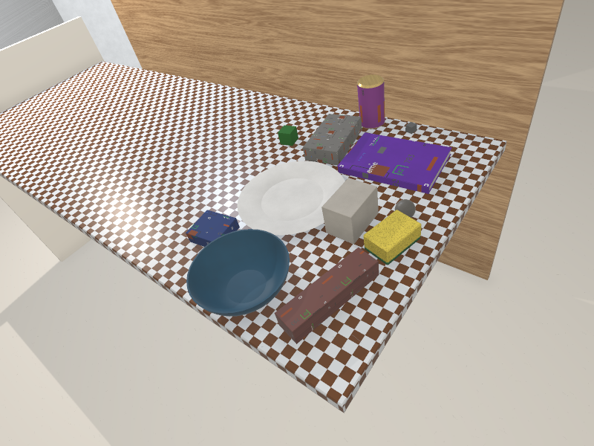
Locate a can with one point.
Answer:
(371, 101)

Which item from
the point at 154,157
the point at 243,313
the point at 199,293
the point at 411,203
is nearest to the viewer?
the point at 243,313

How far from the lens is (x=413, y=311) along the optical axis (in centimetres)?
145.8

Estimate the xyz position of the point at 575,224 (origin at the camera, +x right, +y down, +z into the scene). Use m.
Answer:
(1.159, 0.008, 1.606)

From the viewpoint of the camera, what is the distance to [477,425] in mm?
1156

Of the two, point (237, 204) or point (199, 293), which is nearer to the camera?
point (199, 293)

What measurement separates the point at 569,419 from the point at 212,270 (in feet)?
3.725

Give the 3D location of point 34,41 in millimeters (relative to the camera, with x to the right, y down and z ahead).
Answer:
(-1102, -762, 1623)

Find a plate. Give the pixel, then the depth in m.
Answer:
(288, 197), 0.882 m

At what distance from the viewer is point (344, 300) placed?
2.149ft

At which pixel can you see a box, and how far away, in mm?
(333, 139), 950 mm

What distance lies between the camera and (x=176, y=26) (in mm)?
1648

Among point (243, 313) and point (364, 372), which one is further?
point (243, 313)

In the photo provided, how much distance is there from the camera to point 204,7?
1.475 metres

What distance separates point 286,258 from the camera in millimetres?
696

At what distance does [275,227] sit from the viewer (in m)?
0.807

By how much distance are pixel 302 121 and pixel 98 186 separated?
598mm

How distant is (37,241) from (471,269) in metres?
2.252

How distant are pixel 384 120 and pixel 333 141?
0.178 meters

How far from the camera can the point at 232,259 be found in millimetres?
758
